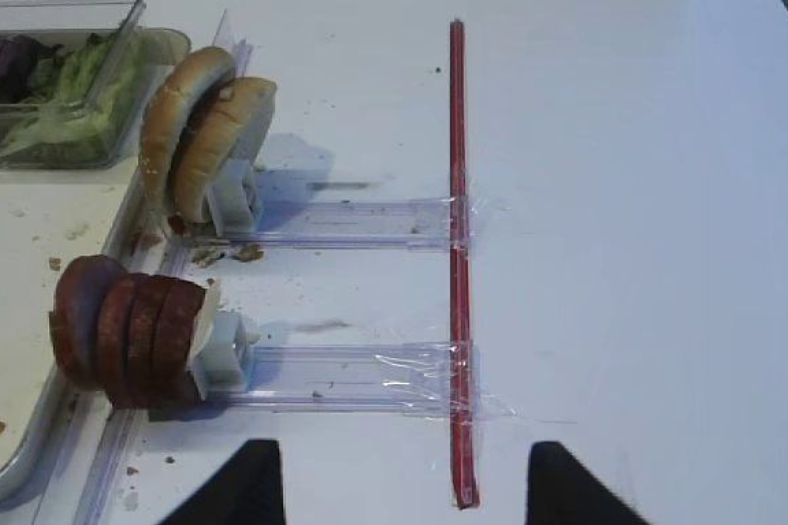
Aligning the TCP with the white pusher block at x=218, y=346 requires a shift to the left.
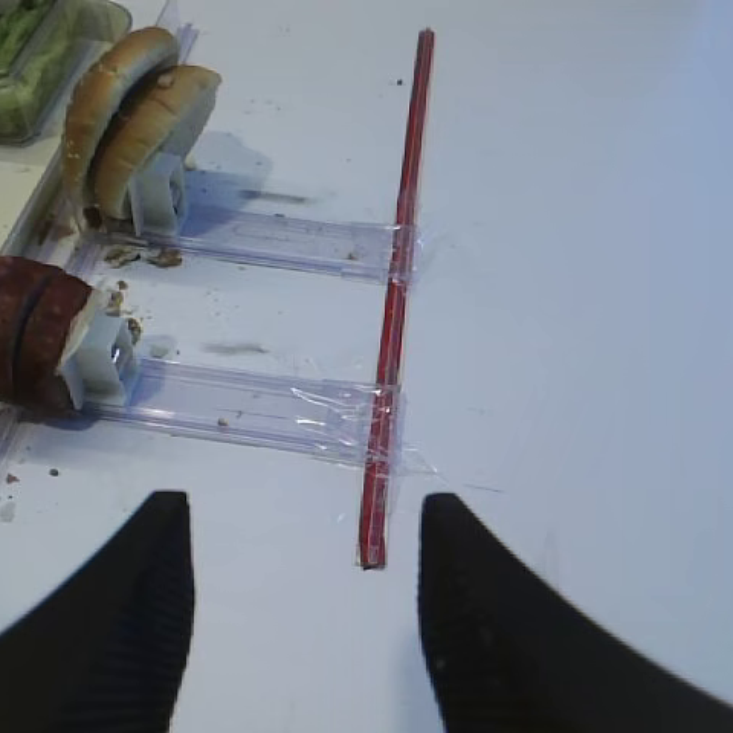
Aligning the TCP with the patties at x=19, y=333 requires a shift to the left.
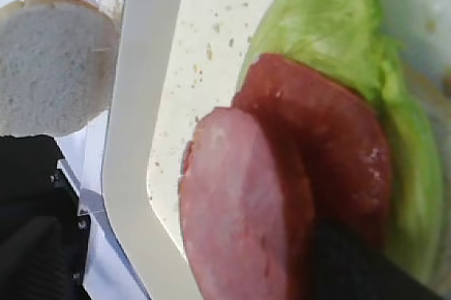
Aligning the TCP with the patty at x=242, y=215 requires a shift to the right.
